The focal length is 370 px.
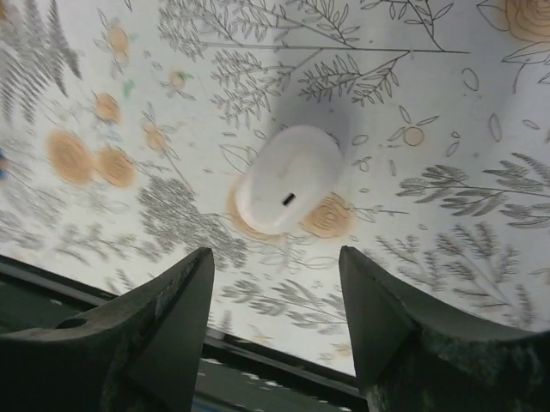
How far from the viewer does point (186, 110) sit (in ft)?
0.713

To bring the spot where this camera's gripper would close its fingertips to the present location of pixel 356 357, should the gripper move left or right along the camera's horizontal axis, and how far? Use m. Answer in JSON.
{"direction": "right", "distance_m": 0.027}

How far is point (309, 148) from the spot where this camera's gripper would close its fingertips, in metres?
0.067

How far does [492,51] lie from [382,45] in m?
0.046

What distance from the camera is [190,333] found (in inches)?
4.43

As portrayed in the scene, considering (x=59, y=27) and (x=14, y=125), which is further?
(x=14, y=125)

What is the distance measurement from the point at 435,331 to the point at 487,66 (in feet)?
0.456

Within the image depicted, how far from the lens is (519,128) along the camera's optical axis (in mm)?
163

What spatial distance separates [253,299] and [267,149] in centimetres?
11.4

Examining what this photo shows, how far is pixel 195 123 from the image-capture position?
21.8 centimetres

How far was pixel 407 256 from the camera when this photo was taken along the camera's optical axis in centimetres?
20.4

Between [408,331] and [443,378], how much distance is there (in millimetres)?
15

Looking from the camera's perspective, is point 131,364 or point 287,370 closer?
point 131,364

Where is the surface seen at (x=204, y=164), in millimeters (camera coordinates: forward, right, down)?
(228, -43, -25)

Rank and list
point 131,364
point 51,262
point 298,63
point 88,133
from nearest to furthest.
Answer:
point 131,364 → point 298,63 → point 88,133 → point 51,262

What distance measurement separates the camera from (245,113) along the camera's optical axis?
205 mm

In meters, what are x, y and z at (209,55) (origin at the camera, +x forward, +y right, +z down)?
(0.199, -0.035, -0.081)

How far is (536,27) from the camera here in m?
0.147

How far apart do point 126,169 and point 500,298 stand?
9.40 inches

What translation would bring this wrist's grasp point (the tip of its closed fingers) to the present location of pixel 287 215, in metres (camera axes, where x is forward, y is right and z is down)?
(0.048, 0.006, -0.015)

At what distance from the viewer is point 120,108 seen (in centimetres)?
23.3

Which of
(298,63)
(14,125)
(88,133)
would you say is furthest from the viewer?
(14,125)

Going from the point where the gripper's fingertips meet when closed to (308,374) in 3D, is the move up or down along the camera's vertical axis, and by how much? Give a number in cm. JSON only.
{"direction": "down", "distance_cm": 10.3}

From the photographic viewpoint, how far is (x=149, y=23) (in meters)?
0.204

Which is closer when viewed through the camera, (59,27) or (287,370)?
(59,27)

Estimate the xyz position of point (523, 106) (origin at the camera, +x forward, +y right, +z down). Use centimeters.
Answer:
(15.9, 10.8, -4.3)

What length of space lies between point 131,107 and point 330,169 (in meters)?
0.130
